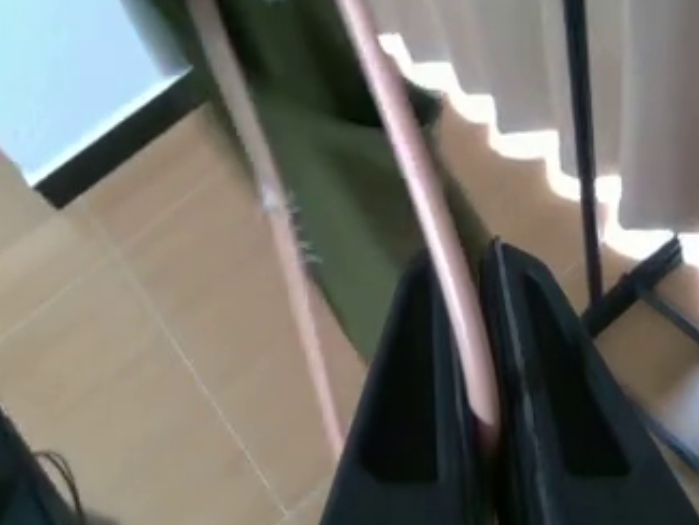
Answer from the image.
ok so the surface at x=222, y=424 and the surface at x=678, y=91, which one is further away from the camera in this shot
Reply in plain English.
I'd go with the surface at x=222, y=424.
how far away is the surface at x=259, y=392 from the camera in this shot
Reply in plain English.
Looks like 1.36 meters.
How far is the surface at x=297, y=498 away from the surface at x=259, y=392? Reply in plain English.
Roughly 0.24 meters.
